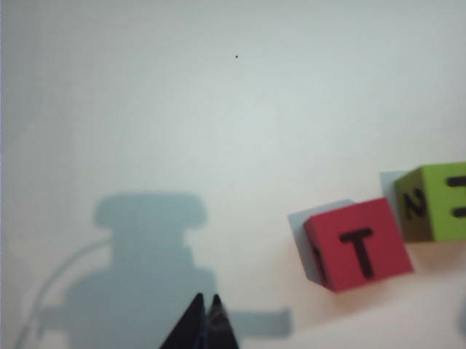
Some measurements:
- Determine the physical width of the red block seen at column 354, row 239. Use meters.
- 0.061 m or so.
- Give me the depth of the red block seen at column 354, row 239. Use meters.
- It's roughly 0.214 m from the lens.
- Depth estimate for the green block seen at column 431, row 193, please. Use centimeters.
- Close to 21.4 cm.
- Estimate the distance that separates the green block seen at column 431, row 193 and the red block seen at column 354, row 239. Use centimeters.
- It's about 5.8 cm.
